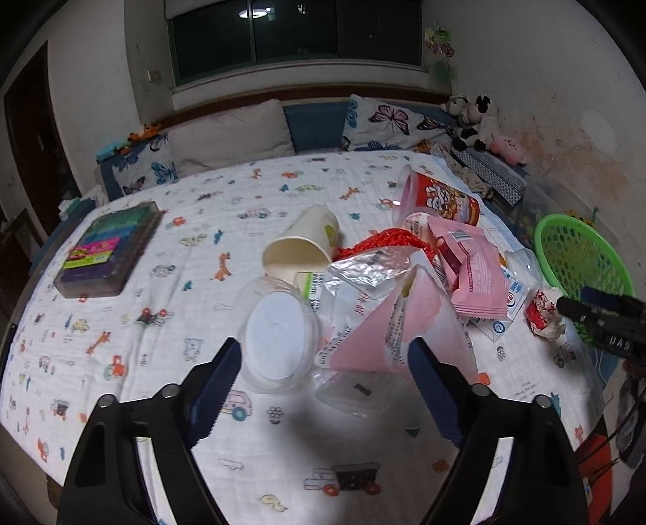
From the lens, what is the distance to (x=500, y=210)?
90.9 centimetres

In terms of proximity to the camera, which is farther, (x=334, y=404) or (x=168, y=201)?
(x=168, y=201)

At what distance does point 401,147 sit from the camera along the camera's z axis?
1057 millimetres

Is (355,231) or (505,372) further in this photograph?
(355,231)

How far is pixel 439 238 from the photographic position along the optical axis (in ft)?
0.73

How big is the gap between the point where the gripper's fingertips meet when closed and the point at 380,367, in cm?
4.2

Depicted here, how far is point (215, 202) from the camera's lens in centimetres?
41.7

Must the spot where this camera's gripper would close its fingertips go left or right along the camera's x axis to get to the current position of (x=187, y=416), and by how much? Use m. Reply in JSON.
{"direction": "left", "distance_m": 0.041}

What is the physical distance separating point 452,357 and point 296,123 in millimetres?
1273

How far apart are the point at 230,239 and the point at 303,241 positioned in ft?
0.53

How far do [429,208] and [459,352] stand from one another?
0.684ft

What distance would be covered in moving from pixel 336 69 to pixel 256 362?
2.02m

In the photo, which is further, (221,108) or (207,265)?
(221,108)

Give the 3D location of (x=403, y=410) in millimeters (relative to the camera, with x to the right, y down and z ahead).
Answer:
(66, 110, 173)

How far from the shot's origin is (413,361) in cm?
10.0

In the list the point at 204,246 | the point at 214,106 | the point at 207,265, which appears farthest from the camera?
the point at 214,106

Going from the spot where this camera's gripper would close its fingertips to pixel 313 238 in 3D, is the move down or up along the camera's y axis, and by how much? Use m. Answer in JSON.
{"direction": "up", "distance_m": 0.069}

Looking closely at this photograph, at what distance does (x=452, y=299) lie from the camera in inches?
6.71

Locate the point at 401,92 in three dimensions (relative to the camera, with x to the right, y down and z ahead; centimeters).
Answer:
(51.0, -117.7, 122.7)

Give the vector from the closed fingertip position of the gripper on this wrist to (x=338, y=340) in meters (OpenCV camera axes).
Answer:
(0.012, 0.012, 0.043)

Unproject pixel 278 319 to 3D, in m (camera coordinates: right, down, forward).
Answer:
(-0.036, 0.036, 0.200)

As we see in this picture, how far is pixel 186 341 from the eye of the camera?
22.5 cm

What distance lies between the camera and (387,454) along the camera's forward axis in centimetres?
14.9

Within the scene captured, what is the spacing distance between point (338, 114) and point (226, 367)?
1300 millimetres

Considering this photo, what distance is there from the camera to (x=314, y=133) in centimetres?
111.7

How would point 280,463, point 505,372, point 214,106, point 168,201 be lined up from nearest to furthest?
point 280,463 → point 505,372 → point 168,201 → point 214,106

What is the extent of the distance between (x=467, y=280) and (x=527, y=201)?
88.9 cm
